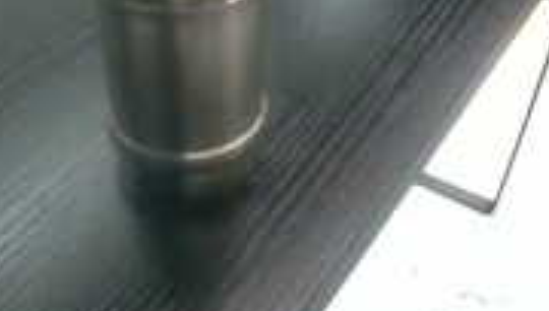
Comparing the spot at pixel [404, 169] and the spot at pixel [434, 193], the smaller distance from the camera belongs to the spot at pixel [404, 169].
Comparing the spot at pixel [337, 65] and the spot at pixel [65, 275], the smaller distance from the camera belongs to the spot at pixel [65, 275].
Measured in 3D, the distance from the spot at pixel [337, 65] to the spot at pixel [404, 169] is 4.7 centimetres.
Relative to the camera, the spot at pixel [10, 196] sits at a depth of 16.7 centimetres.
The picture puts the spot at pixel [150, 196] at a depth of 17.0 centimetres.
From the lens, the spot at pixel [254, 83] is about 15.8 centimetres away.
